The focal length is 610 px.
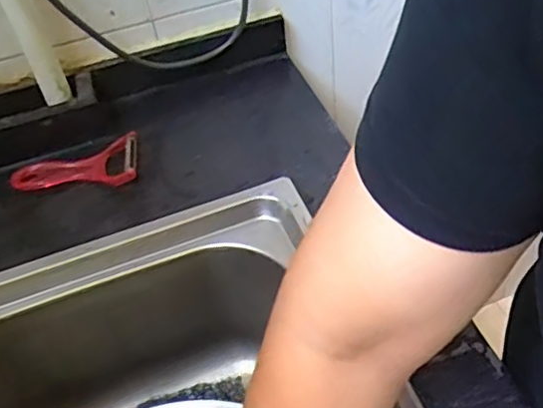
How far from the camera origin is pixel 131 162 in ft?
1.891

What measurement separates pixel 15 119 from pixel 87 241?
0.491 feet

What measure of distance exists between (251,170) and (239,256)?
86 millimetres

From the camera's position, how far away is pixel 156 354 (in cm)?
58.5

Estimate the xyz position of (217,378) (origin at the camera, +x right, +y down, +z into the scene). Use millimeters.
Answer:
(-52, 171, 598)

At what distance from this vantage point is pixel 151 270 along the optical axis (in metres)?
0.526

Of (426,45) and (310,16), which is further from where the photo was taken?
(310,16)

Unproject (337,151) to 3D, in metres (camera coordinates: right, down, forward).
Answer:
(0.061, -0.049, 0.564)

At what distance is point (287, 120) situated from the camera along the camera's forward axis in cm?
61.4

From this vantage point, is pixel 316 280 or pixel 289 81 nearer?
pixel 316 280

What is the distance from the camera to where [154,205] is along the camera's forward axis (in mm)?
554

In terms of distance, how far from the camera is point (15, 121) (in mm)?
582

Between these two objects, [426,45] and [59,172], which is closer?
[426,45]

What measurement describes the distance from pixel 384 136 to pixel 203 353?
1.244 feet

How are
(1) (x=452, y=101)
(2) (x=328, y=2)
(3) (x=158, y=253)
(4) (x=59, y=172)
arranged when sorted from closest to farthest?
(1) (x=452, y=101), (3) (x=158, y=253), (4) (x=59, y=172), (2) (x=328, y=2)

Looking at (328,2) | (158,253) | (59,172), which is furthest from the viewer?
(328,2)

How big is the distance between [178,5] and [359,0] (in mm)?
208

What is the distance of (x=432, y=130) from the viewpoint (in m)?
0.276

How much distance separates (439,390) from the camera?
0.406 meters

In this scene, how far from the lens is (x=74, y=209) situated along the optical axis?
1.865 ft

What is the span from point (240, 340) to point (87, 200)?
199 mm

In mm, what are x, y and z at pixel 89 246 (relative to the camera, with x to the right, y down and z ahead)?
(-152, 36, 519)

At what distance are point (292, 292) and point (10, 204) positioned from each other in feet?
1.187
